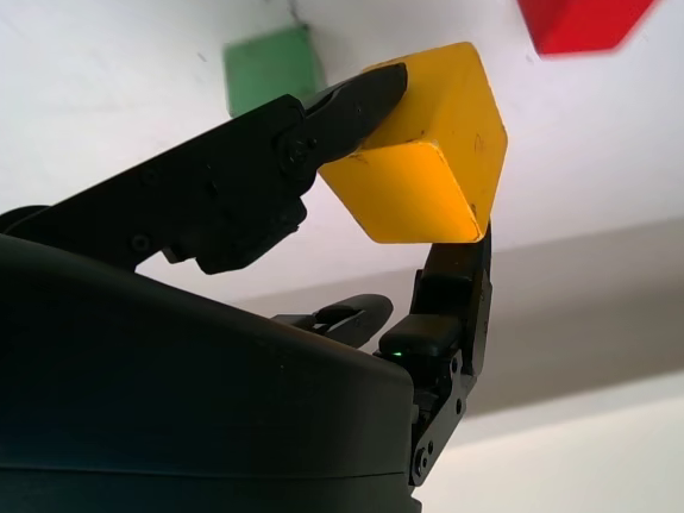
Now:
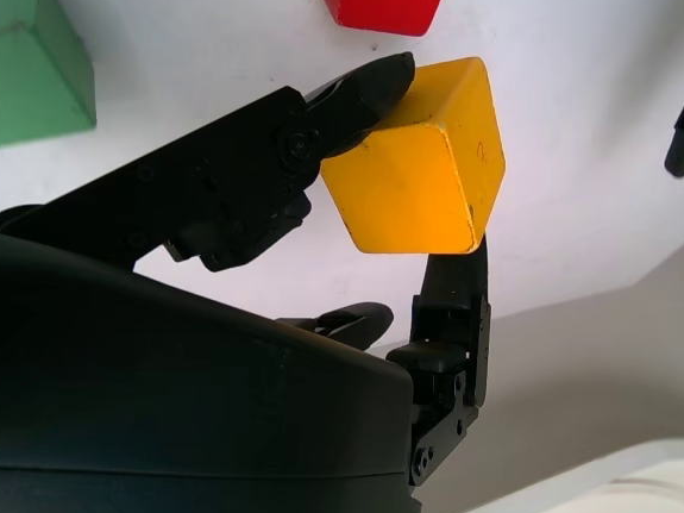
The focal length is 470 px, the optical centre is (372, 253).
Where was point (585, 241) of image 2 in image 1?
out of view
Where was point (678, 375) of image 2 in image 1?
out of view
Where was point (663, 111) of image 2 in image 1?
out of view
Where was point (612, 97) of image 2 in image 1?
out of view
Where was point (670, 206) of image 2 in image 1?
out of view
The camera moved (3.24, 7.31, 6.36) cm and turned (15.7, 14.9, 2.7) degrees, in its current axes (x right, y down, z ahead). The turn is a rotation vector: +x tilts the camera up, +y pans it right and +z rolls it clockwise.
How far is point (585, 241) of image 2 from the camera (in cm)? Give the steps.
Same point in image 1: out of view, so can't triangulate
Depth ~ 61.6 cm
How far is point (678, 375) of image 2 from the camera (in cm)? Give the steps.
Same point in image 1: out of view, so can't triangulate
Depth ~ 79.0 cm
